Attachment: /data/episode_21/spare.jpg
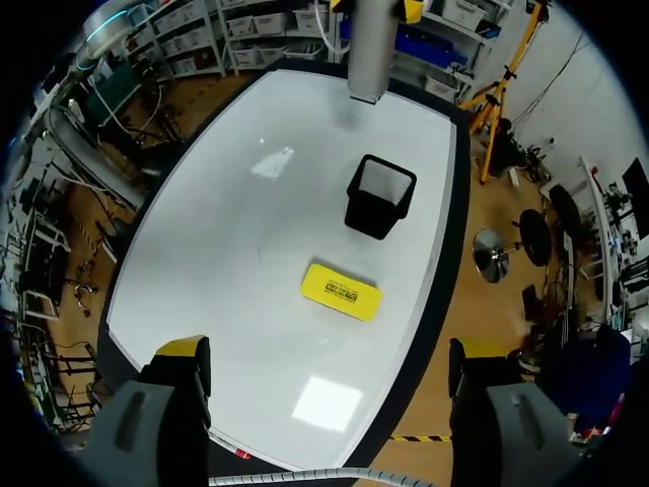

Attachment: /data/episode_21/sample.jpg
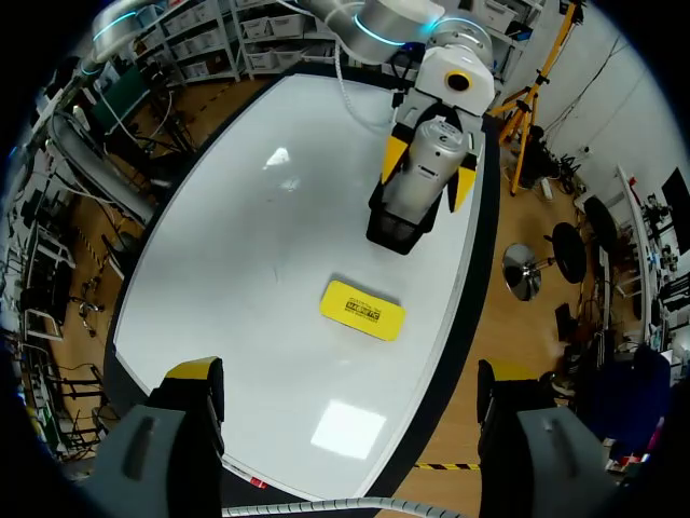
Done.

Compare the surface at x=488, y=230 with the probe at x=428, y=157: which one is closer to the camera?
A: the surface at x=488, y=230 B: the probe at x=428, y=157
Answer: B
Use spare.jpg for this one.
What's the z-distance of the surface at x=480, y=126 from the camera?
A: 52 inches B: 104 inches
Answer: A
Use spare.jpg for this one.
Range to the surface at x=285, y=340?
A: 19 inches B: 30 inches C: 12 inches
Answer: C
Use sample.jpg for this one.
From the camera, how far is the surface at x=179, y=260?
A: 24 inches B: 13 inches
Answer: B
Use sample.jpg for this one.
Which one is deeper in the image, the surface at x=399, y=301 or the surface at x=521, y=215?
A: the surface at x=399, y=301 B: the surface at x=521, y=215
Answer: B
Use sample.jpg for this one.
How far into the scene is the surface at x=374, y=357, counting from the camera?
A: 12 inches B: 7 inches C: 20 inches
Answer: A
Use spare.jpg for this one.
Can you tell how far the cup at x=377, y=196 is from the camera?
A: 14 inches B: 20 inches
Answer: A
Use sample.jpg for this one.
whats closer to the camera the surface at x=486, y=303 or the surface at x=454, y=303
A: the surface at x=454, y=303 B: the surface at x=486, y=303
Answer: A
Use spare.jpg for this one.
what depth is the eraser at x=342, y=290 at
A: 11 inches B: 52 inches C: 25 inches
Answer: A
